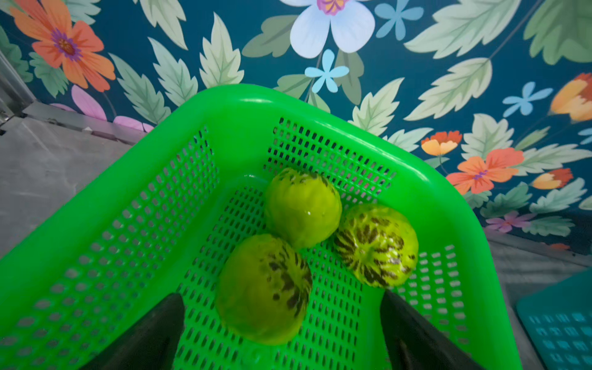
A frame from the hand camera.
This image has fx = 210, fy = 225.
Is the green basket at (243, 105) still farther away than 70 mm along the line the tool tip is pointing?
Yes.
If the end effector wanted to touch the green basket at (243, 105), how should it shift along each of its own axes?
It's 4.0 cm to the left, 6.3 cm up and 14.3 cm forward.
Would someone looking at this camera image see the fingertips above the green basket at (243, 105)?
No.
